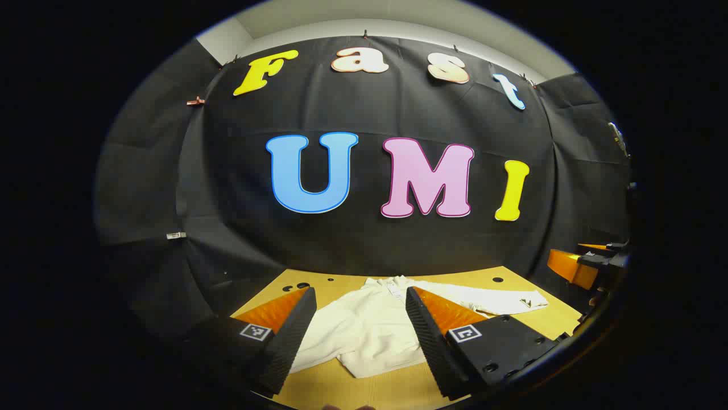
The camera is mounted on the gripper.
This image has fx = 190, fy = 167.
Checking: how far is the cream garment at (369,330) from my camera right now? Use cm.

Its depth is about 36.4 cm.

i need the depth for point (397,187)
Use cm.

57.5 cm, roughly.

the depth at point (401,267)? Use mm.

Around 655 mm.

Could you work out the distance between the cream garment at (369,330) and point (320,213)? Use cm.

Approximately 44.9 cm.

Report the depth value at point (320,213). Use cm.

61.9 cm.

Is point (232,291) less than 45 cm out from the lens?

no

